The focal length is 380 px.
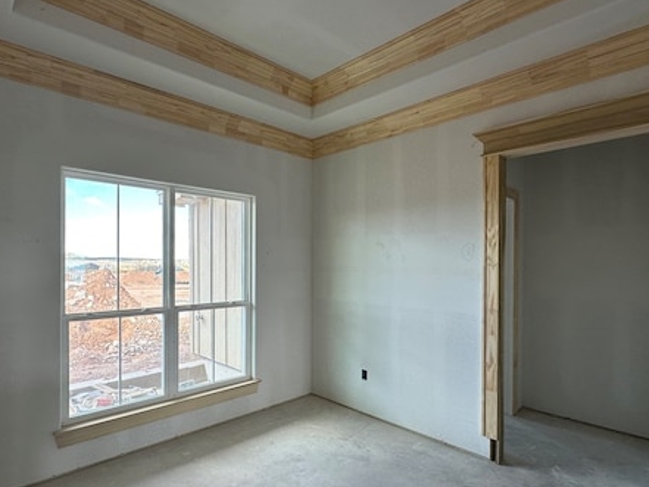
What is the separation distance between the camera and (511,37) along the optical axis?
244cm

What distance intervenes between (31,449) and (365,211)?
10.7ft

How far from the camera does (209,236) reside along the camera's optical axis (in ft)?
11.6

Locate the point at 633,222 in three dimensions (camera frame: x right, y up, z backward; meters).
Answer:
(2.70, 0.17, -3.56)

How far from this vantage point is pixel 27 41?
7.61 ft

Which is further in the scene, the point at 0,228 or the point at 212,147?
the point at 212,147

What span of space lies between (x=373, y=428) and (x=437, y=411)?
617mm

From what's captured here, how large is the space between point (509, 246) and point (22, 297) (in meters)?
4.12

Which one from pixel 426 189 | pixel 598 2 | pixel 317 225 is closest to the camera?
pixel 598 2

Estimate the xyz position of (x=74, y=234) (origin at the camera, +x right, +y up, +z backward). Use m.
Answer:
(-1.82, 0.06, -2.64)

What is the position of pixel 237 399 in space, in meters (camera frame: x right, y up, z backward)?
(-0.85, -1.52, -3.54)

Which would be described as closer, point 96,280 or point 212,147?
point 96,280

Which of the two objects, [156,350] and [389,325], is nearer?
[156,350]

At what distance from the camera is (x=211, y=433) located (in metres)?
3.18

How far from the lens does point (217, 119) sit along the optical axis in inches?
135

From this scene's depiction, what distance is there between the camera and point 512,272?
153 inches

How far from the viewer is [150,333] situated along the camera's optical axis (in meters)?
3.02

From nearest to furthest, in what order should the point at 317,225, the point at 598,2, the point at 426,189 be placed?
1. the point at 598,2
2. the point at 426,189
3. the point at 317,225

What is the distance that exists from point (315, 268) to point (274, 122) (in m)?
1.61

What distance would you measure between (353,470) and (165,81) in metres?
3.19

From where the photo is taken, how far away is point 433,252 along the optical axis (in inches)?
130

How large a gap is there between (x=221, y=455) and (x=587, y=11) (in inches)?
145

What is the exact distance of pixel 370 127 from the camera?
149 inches
